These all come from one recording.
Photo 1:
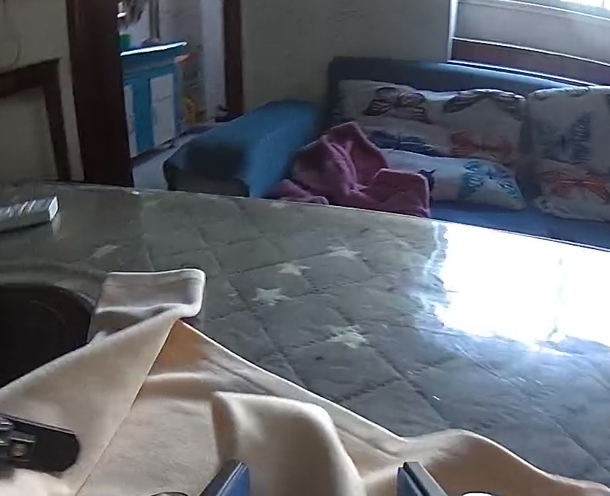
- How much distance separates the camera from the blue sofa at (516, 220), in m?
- About 1.41 meters
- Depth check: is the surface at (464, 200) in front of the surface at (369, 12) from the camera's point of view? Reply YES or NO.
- YES
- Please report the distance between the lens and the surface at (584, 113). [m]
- About 1.48 meters
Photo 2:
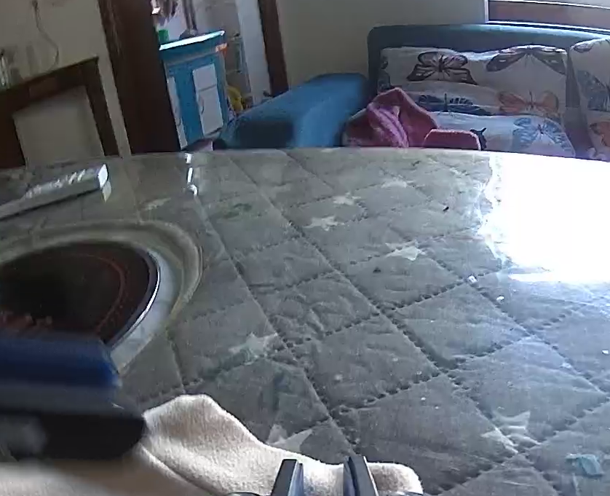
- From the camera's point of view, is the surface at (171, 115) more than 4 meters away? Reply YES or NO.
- NO
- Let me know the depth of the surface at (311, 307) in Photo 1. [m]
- About 0.37 meters
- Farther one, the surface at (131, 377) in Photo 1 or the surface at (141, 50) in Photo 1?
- The surface at (141, 50) in Photo 1
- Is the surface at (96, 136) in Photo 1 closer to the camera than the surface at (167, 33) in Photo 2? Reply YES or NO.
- YES
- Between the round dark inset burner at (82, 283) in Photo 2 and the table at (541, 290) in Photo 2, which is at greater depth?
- The round dark inset burner
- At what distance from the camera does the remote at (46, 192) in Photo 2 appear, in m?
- About 0.54 meters
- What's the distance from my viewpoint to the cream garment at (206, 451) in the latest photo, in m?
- About 0.17 meters
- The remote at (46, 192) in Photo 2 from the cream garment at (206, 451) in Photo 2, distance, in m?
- About 0.46 meters
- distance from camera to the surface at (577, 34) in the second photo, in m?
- About 1.51 meters
